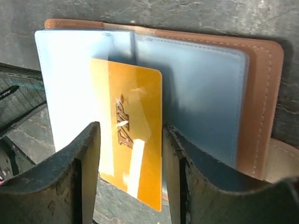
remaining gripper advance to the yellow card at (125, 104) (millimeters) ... 14
